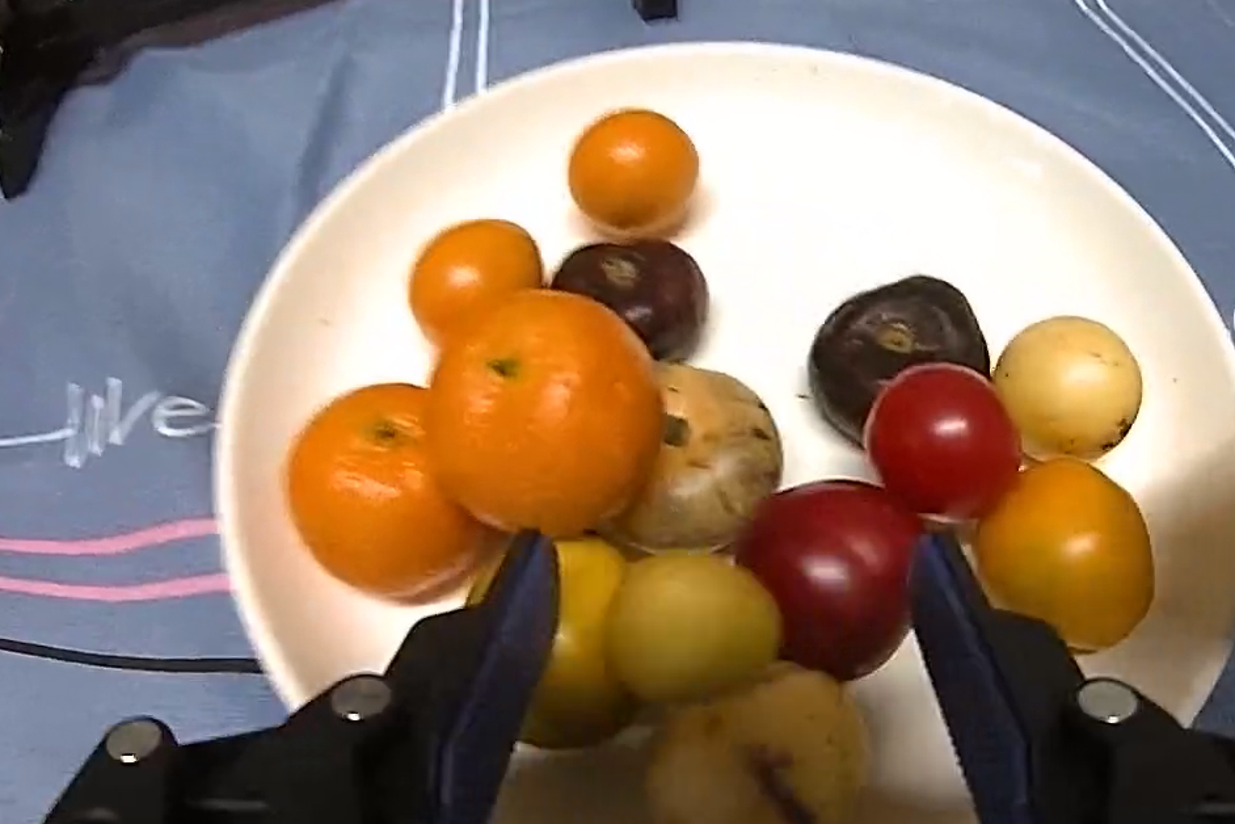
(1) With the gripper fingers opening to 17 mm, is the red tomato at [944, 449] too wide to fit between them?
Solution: Yes
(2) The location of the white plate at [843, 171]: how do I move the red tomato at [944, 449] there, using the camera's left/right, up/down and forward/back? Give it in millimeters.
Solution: 4 mm left, 75 mm up, 106 mm forward
